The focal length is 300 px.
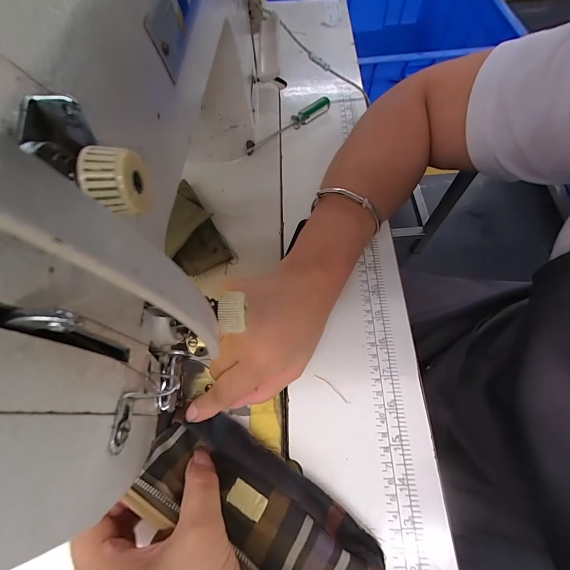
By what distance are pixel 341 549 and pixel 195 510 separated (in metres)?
0.093

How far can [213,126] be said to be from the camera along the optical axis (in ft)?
1.010

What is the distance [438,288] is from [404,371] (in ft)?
0.886

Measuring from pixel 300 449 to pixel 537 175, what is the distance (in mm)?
289

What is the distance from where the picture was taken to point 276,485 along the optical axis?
0.672 feet

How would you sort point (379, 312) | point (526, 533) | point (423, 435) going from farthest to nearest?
1. point (526, 533)
2. point (379, 312)
3. point (423, 435)

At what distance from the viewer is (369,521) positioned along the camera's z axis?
8.31 inches

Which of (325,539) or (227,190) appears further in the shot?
(227,190)

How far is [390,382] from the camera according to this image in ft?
0.811

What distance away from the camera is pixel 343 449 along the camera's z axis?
23.0cm

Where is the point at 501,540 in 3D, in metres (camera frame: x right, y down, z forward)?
(0.217, 0.256, 0.299)

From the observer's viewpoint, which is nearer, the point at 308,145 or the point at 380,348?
the point at 380,348

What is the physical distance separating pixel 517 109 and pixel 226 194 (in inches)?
10.39

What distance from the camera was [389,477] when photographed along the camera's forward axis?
22.1cm

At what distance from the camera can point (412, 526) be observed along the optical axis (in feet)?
0.682

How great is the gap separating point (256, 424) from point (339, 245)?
160mm

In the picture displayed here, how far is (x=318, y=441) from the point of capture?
0.232 meters

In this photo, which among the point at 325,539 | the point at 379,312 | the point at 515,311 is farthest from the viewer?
the point at 515,311

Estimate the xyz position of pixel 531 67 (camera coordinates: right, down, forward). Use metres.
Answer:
(0.176, -0.155, 0.210)

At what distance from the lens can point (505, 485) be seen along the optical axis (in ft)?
1.051

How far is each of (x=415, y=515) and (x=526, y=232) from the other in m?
1.314

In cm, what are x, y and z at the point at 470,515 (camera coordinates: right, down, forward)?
(19.5, 24.3, 31.4)

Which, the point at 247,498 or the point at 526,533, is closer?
the point at 247,498
